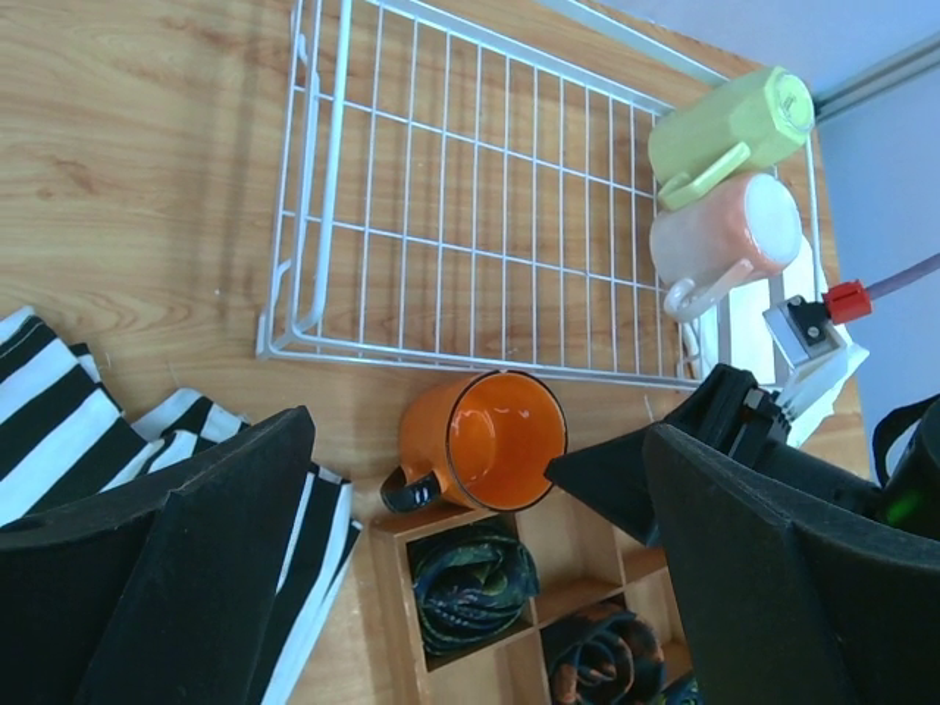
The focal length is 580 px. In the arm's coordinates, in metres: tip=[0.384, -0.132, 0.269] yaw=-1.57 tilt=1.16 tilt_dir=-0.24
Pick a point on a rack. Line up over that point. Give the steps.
Rack: pixel (406, 268)
Where the gripper would land: (283, 460)
Error right in the picture ≈ 0.074 m
Error up in the picture ≈ 0.145 m
Picture right, in the arm's axes = (cos(yaw), sin(yaw)) = (cos(-1.57), sin(-1.57)) = (0.001, -1.000)
Picture up, in the arm's axes = (-sin(yaw), cos(yaw)) = (1.000, 0.001)
Move = error right · picture right + error up · picture up = 0.074 · (0.001, -1.000) + 0.145 · (1.000, 0.001) = (0.145, -0.074) m
New position = tip + move = (0.384, -0.132) + (0.145, -0.074) = (0.529, -0.206) m
Length of the move = √(0.145² + (-0.074)²) = 0.163 m
Already lined up (within 0.02 m)? 0.163 ≥ 0.02, so no
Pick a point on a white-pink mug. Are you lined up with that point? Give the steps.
White-pink mug: pixel (732, 238)
Where the gripper would land: (283, 460)
Error right in the picture ≈ 0.290 m
Error up in the picture ≈ 0.177 m
Picture right, in the arm's axes = (cos(yaw), sin(yaw)) = (cos(-1.57), sin(-1.57)) = (0.001, -1.000)
Picture up, in the arm's axes = (-sin(yaw), cos(yaw)) = (1.000, 0.001)
Move = error right · picture right + error up · picture up = 0.290 · (0.001, -1.000) + 0.177 · (1.000, 0.001) = (0.177, -0.290) m
New position = tip + move = (0.384, -0.132) + (0.177, -0.290) = (0.561, -0.422) m
Length of the move = √(0.177² + (-0.290)²) = 0.340 m
Lined up (within 0.02 m)? 0.340 ≥ 0.02, so no
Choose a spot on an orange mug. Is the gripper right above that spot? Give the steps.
Orange mug: pixel (481, 436)
Where the gripper would land: (283, 460)
Error right in the picture ≈ 0.131 m
Error up in the picture ≈ 0.023 m
Picture right, in the arm's axes = (cos(yaw), sin(yaw)) = (cos(-1.57), sin(-1.57)) = (0.001, -1.000)
Picture up, in the arm's axes = (-sin(yaw), cos(yaw)) = (1.000, 0.001)
Move = error right · picture right + error up · picture up = 0.131 · (0.001, -1.000) + 0.023 · (1.000, 0.001) = (0.023, -0.131) m
New position = tip + move = (0.384, -0.132) + (0.023, -0.131) = (0.407, -0.263) m
Length of the move = √(0.023² + (-0.131)²) = 0.133 m
Lined up (within 0.02 m)? 0.133 ≥ 0.02, so no
